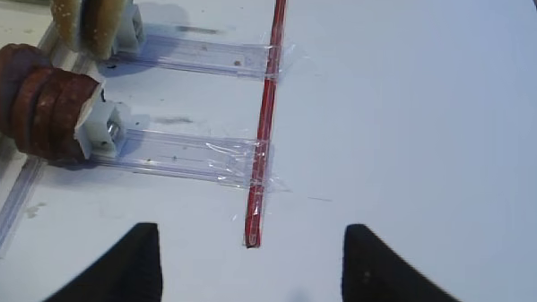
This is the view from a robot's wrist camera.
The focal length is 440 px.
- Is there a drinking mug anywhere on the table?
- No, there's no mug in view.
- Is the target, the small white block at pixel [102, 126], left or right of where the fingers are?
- Left
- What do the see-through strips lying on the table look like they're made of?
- They look like they're made of clear plastic.
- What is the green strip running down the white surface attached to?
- The strip is red, not green; clear strips meet it.
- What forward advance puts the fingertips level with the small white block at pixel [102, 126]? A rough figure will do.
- 0.18 m
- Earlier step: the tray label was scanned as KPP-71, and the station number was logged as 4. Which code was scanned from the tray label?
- KPP-71
